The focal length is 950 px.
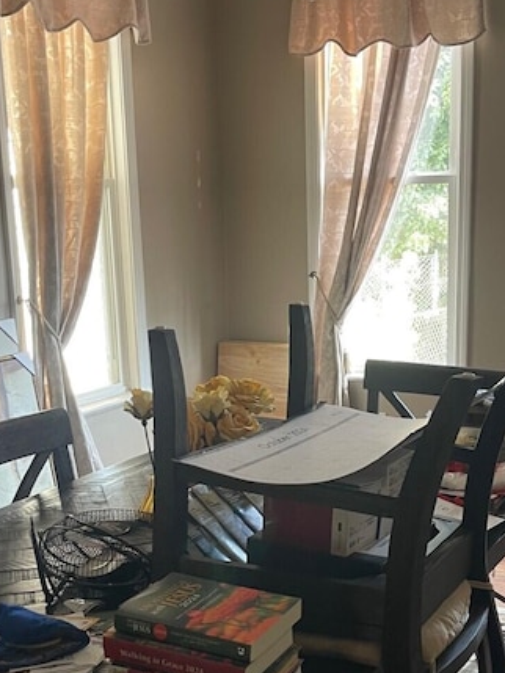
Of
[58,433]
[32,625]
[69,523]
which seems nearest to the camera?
[32,625]

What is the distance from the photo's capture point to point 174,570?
1298 mm

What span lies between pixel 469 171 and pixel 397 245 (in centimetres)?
46

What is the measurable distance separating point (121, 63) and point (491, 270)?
174cm

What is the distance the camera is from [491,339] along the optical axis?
4.02 m

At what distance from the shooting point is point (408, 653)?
3.92 ft

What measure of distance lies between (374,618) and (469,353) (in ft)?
9.67

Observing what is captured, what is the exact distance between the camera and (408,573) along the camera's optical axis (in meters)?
1.16

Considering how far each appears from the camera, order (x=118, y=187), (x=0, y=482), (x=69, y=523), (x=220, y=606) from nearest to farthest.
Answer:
(x=220, y=606) → (x=69, y=523) → (x=0, y=482) → (x=118, y=187)

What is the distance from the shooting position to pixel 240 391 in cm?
196

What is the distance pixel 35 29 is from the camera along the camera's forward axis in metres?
3.47

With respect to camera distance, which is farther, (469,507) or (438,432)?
(469,507)

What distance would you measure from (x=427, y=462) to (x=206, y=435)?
817 mm

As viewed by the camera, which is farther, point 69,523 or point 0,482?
point 0,482

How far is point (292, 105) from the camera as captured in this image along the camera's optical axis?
174 inches

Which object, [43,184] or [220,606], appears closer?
[220,606]

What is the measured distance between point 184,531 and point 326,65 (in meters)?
3.33

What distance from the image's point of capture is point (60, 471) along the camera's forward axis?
2.45 meters

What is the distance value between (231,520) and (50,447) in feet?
2.56

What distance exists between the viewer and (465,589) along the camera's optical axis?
1494mm

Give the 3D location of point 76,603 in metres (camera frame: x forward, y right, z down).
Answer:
(1.50, -0.28, 0.42)

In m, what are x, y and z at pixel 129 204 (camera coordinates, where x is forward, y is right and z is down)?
(4.09, -0.51, -0.54)

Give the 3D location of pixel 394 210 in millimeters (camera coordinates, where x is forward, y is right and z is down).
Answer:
(4190, 623, -543)
